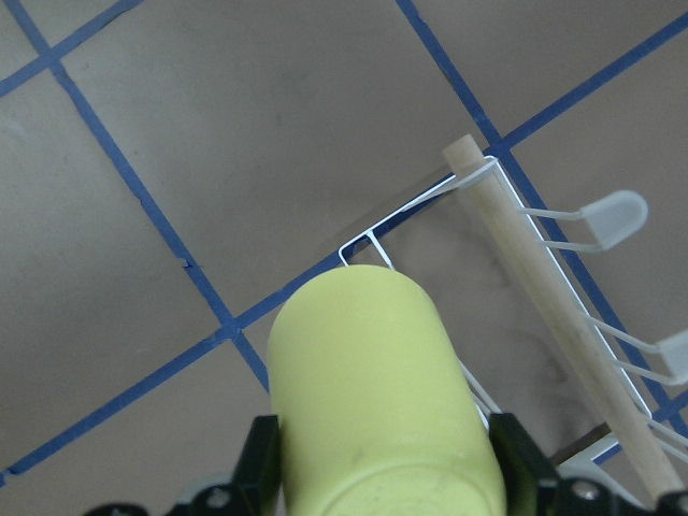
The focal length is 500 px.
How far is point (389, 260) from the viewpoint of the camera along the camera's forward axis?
0.367 meters

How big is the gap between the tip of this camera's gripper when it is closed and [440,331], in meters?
0.039

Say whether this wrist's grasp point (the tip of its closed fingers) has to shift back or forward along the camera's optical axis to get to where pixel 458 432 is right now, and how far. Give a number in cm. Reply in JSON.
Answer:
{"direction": "back", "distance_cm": 3.1}

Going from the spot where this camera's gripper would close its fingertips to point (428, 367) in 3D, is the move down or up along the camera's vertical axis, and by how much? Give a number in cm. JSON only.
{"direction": "up", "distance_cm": 2.6}

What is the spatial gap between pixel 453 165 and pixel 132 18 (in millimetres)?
291

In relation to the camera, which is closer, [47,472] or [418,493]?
[418,493]

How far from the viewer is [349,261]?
1.211ft

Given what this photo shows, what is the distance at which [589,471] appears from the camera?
36.1cm

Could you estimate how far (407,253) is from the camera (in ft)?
1.215

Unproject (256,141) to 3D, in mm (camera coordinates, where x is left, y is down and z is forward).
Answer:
(66, -86, 368)

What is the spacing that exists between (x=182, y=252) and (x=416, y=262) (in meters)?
0.173

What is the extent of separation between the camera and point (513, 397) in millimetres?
374

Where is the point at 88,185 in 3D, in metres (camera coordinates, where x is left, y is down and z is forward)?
(0.189, -0.053, 0.367)

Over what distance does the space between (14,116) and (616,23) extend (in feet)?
1.475

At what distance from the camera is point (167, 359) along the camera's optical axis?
370 millimetres

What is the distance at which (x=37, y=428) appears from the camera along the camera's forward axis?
0.370 metres

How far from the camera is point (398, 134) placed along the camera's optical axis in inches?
14.53

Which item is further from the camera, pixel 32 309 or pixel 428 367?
pixel 32 309

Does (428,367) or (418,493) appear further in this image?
(428,367)

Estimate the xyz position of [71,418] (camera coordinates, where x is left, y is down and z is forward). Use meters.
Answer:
(0.204, 0.119, 0.370)

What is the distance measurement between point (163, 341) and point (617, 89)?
1.262 feet

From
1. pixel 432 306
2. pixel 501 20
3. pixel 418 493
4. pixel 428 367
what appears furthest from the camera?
pixel 501 20

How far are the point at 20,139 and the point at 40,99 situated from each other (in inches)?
1.28

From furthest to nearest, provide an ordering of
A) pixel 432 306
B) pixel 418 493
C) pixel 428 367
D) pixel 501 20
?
pixel 501 20, pixel 432 306, pixel 428 367, pixel 418 493

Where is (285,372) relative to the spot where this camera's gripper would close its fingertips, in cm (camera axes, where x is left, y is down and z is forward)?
(3.1, -2.1, 0.1)

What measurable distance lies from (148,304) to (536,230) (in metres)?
0.291

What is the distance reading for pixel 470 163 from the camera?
0.197 meters
